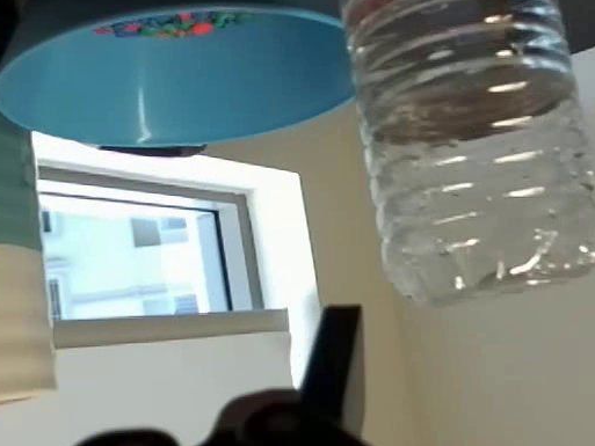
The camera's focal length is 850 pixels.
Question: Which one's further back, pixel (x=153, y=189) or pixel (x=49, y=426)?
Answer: pixel (x=153, y=189)

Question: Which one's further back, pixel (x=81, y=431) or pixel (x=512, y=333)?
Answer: pixel (x=512, y=333)

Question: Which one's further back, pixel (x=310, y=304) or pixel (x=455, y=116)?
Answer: pixel (x=310, y=304)

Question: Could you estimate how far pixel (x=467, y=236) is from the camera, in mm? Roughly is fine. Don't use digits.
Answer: two hundred twenty-three millimetres

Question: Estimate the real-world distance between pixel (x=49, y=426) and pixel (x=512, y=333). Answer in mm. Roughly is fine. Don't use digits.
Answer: seven hundred fifty-one millimetres

